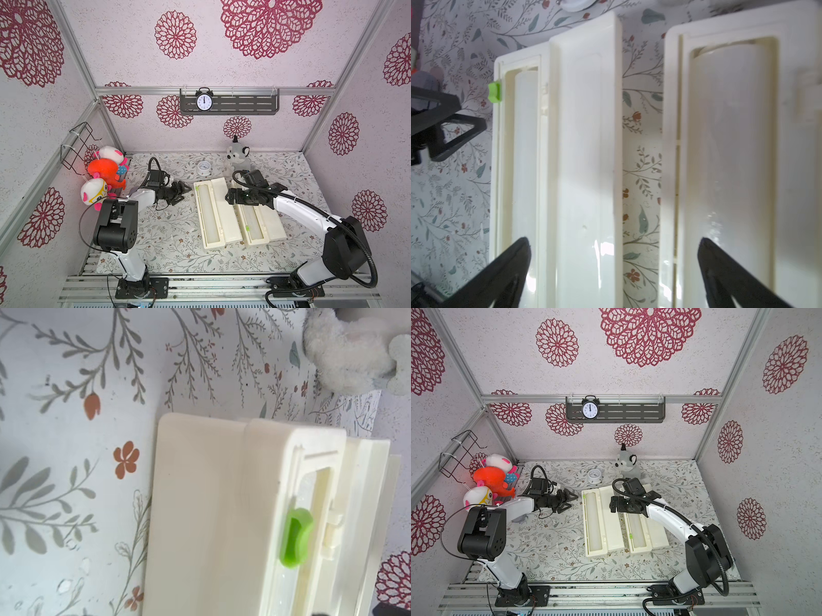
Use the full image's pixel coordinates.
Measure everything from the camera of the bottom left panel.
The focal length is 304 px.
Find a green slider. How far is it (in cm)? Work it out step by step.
Position in the image: (295, 536)
Endpoints: (290, 568), (302, 507)
Span in pixels = sqrt((302 - 290)^2 + (568 - 507)^2) = 62 px
True span: about 2.5 cm
Depth = focal length * true span / span in pixels = 304 * 2.5 / 62 = 12.3 cm
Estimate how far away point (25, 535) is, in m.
0.12
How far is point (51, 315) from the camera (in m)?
0.12
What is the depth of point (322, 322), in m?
0.28
